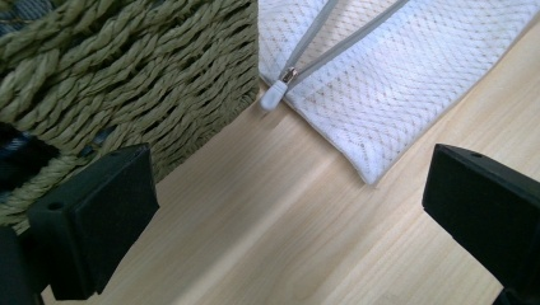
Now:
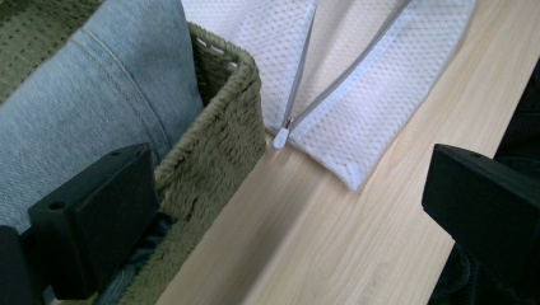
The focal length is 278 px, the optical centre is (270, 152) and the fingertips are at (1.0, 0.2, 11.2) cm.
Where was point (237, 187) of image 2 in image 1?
[203, 141]
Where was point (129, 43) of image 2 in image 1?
out of view
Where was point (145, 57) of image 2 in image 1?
out of view
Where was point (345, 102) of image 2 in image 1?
[373, 58]
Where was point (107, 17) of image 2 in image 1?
out of view
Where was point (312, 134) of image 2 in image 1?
[321, 97]
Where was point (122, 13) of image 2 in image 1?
out of view
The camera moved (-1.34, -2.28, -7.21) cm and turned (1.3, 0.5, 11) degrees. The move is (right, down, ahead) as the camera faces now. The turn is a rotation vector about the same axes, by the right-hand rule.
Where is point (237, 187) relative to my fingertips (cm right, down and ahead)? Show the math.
In image 1: (203, 141)
Lens distortion: small
With the camera's turn undone = (203, 141) rotated by (-1.3, -0.5, -11) degrees = (200, 160)
Parallax in x = 200 − 237 = -37 px
Pixels from centre = 200 − 270 = -70 px
Depth = (focal length × move right − pixels from centre × move ahead) ÷ parallax = (278 × (-1.34) − (-70) × (-7.21)) ÷ (-37) = (-372.52 − 504.7) ÷ (-37) = -877.22 ÷ (-37) = 23.7 cm
Right of the camera = (x − centre x) × depth ÷ focal length = (237 − 270) × 23.7 ÷ 278 = -2.8 cm
Down from the camera = (y − centre y) × depth ÷ focal length = (187 − 152) × 23.7 ÷ 278 = 3.0 cm
From the fingertips = (right, down, depth) − fingertips = (-2.8, 3.0, 23.7) − (1.0, 0.2, 11.2) = (-3.8, 2.8, 12.5) cm
Between the fingers? no
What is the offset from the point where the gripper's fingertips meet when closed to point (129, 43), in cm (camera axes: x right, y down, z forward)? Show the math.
In image 1: out of view, so can't triangulate
Depth by eye ≈ 11.9 cm
Right of the camera = (x − centre x) × depth ÷ focal length = (129 − 270) × 11.9 ÷ 278 = -6.0 cm
Down from the camera = (y − centre y) × depth ÷ focal length = (43 − 152) × 11.9 ÷ 278 = -4.7 cm
From the fingertips = (right, down, depth) − fingertips = (-6.0, -4.7, 11.9) − (1.0, 0.2, 11.2) = (-7.0, -4.9, 0.7) cm
Between the fingers? no
